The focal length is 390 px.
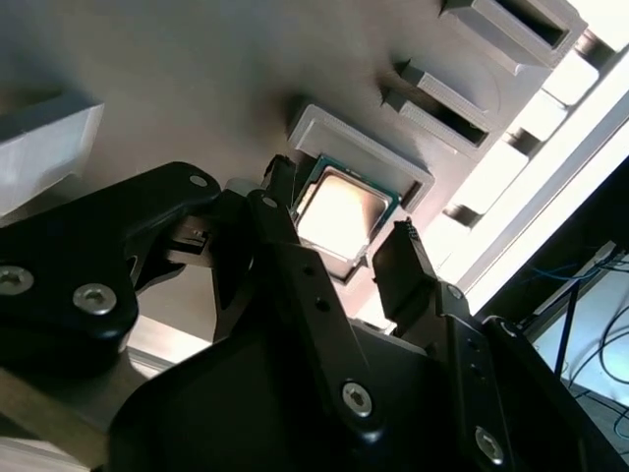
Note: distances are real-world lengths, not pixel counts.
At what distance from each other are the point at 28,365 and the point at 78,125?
0.358ft

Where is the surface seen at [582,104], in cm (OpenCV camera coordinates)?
(11.0, -5.3, 15.7)

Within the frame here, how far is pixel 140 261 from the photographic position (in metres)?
0.09

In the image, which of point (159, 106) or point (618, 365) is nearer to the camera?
point (159, 106)

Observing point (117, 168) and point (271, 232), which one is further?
point (117, 168)

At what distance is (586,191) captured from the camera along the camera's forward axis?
175 mm

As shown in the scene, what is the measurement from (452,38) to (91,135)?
0.462 ft

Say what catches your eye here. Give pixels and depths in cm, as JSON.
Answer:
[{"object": "chip", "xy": [338, 209], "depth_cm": 15.4}]

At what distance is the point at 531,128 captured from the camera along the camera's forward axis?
0.530 feet

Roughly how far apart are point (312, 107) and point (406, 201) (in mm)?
53

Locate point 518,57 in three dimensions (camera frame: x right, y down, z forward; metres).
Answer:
(0.070, -0.061, 0.132)

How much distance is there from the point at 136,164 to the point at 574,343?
1.40 m

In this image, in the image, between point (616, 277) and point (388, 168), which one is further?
point (616, 277)

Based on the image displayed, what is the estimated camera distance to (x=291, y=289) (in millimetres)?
81

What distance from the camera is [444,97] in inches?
4.94

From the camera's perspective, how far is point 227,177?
16.2 centimetres

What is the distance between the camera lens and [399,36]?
13.8 centimetres

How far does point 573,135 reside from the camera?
0.535ft
